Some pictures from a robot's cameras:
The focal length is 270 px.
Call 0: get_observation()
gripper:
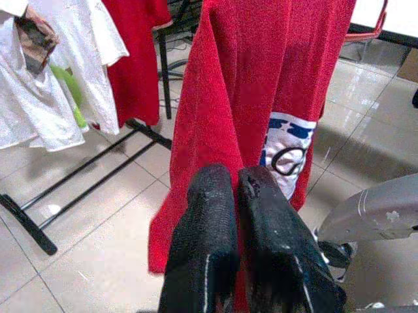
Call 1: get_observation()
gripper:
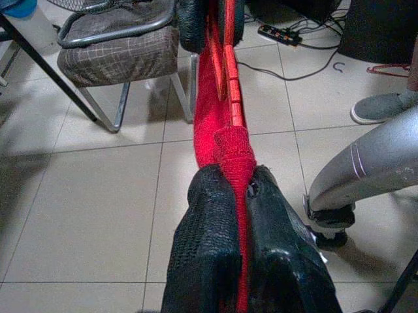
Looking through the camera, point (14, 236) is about 103.8 cm away.
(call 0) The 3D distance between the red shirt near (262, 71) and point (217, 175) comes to 6.8 cm.
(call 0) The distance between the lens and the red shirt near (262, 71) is 12.9 cm.
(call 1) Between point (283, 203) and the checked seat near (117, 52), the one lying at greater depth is the checked seat near (117, 52).
